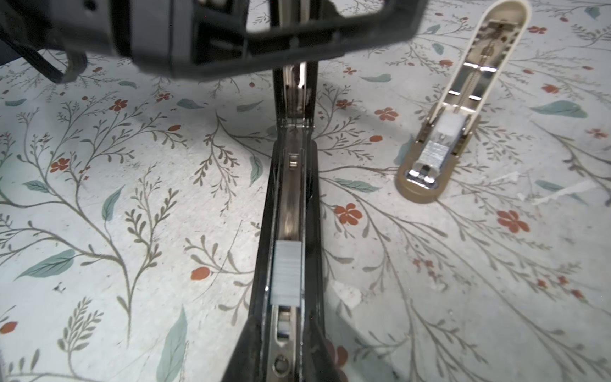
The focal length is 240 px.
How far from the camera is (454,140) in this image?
6.03 inches

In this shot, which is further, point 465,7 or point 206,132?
point 465,7

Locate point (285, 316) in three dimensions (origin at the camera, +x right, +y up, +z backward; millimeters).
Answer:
(-8, -43, -86)

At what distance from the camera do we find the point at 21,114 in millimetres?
224

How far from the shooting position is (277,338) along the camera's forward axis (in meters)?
0.08

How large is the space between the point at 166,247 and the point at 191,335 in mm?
52

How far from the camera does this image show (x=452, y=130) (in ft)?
0.51

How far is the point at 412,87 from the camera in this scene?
8.69 inches

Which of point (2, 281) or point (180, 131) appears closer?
point (2, 281)

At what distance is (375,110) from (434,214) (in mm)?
95

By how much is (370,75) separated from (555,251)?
0.18m

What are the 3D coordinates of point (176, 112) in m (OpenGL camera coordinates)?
(-0.122, 0.068, -0.214)

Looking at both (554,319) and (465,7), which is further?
(465,7)

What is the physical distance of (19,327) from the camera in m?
0.11

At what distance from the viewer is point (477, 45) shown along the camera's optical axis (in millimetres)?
150

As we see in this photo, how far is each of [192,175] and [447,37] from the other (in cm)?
28.8

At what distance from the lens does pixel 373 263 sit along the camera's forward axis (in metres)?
0.13

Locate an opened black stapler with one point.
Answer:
(287, 193)
